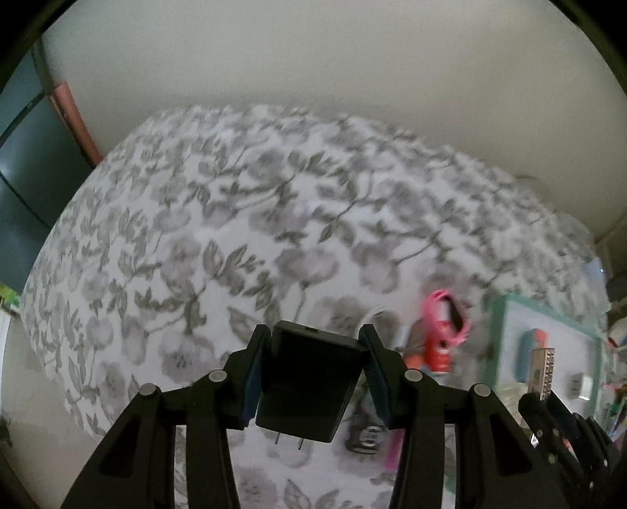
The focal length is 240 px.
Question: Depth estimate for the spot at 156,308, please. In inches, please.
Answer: around 9.5in

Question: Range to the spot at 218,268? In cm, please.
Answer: around 26.3cm

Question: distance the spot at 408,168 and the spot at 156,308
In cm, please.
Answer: around 40.0cm

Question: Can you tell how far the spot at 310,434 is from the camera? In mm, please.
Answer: around 93mm

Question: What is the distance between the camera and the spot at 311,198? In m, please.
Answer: around 0.304m

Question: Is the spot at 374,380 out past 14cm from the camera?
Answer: nope

